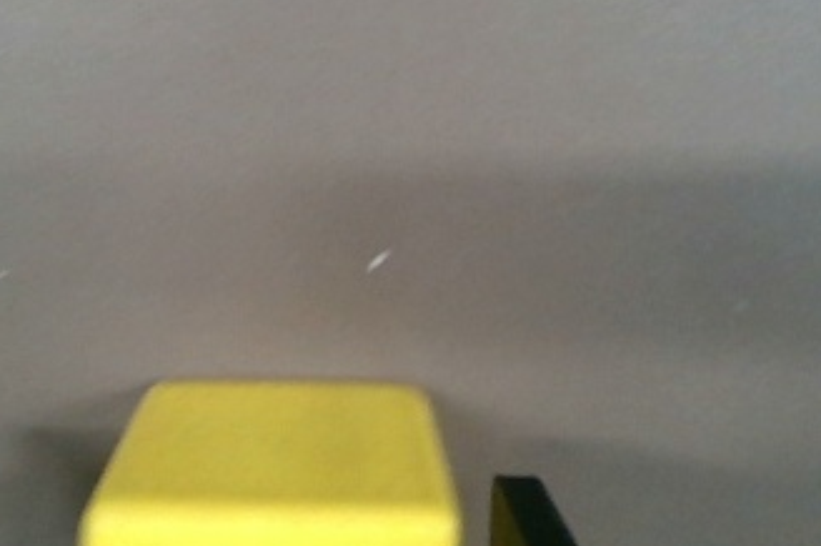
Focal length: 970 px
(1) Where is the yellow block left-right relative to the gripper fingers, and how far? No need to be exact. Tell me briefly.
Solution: 1 centimeter to the right, more or less.
